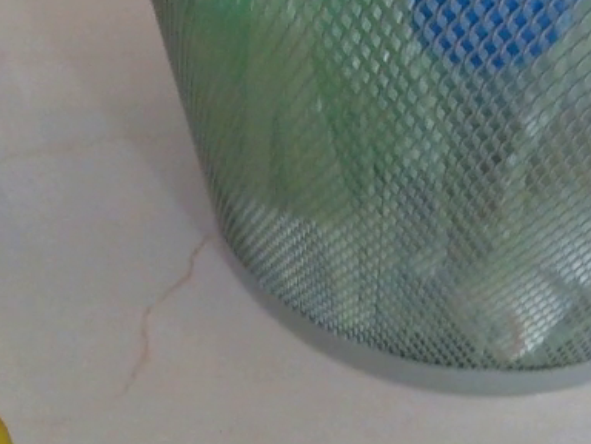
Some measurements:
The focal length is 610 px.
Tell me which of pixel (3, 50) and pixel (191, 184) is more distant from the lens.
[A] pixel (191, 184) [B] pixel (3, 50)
B

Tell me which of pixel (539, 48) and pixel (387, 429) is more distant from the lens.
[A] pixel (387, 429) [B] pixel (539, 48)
A

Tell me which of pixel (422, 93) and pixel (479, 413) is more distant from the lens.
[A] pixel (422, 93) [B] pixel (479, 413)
B

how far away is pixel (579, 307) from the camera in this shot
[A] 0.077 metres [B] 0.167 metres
B

